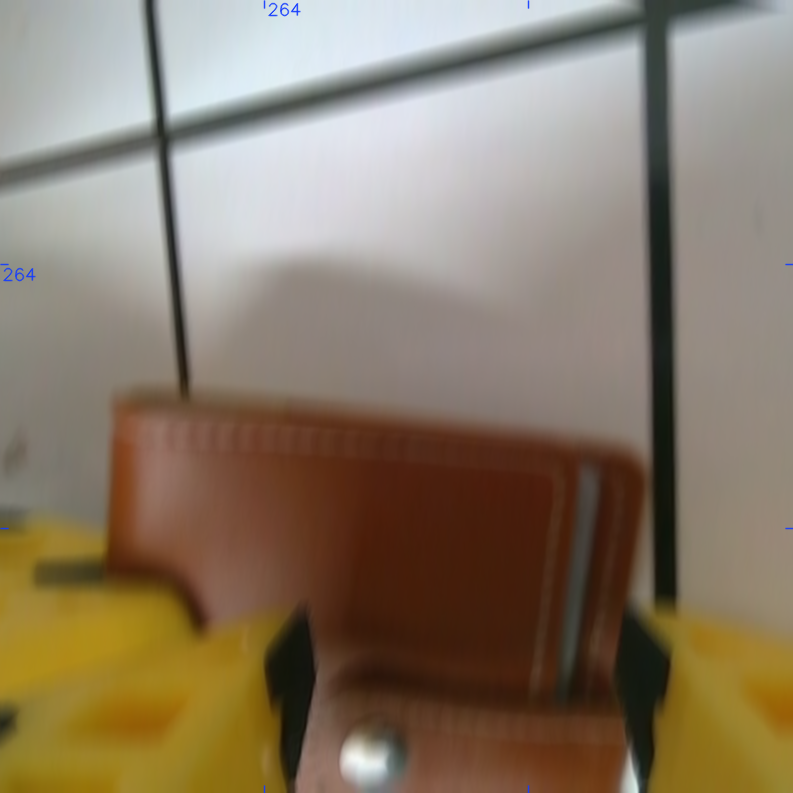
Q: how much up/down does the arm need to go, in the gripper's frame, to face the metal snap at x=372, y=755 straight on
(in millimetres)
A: down by 23 mm
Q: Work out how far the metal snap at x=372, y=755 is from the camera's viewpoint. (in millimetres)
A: ~102 mm
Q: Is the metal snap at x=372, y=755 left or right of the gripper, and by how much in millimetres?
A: left by 14 mm
